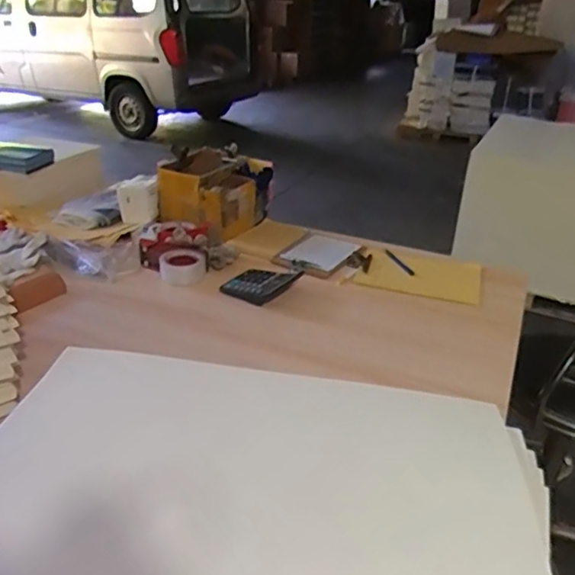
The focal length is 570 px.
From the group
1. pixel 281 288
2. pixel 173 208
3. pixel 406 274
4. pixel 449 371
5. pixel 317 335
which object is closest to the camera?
pixel 449 371

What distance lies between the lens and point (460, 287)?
1197 millimetres

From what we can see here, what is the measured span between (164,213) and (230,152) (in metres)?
0.248

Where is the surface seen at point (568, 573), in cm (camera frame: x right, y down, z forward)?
(70.2, 71.3, 141.8)

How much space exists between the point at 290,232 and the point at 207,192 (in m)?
0.228

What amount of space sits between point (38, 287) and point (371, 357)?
0.661 meters

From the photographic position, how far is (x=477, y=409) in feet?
2.093

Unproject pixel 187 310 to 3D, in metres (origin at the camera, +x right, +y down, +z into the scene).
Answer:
(-0.193, 0.045, 1.099)

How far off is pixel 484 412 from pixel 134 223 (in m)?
1.020

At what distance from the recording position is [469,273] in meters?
1.245

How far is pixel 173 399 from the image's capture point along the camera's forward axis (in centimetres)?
59.3

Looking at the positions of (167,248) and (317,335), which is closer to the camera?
(317,335)

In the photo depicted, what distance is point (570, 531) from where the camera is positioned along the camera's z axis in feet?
4.666

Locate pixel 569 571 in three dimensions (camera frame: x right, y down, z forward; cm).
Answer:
(70.3, 70.9, 141.7)

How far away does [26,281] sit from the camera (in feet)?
3.784

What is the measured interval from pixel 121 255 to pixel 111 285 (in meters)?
0.119

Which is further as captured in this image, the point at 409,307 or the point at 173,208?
the point at 173,208

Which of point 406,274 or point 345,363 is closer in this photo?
point 345,363

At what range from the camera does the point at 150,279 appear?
1201 millimetres

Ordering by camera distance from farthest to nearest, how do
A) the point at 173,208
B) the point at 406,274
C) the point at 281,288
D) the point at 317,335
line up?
the point at 173,208 > the point at 406,274 > the point at 281,288 > the point at 317,335

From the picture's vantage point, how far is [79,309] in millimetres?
1095

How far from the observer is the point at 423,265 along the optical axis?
51.31 inches

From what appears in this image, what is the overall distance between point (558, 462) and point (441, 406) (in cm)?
92.8
